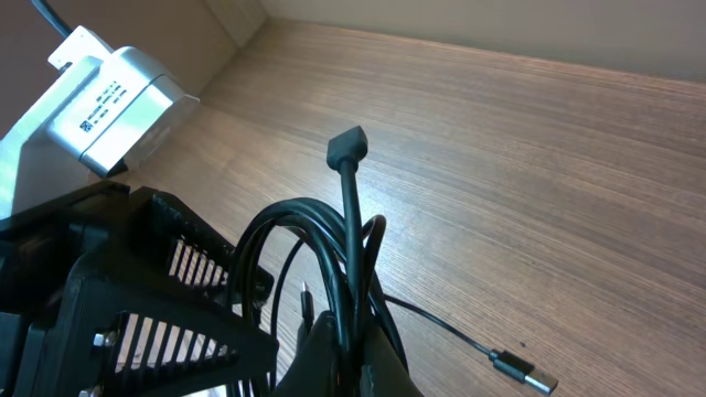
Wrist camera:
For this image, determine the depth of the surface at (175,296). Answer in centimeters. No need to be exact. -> 12 cm.
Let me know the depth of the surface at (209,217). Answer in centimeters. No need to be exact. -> 61 cm.
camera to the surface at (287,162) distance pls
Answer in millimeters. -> 605 mm.
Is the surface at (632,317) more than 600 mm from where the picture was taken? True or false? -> False.
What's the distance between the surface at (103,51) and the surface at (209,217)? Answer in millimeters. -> 522 mm.
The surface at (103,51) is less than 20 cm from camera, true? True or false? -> True.
